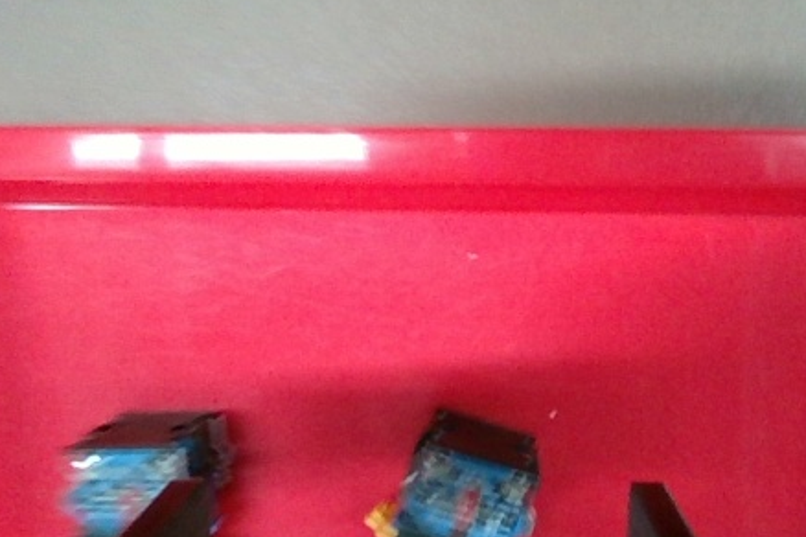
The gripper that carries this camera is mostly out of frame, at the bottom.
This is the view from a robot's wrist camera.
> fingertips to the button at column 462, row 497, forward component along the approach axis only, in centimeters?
2.4
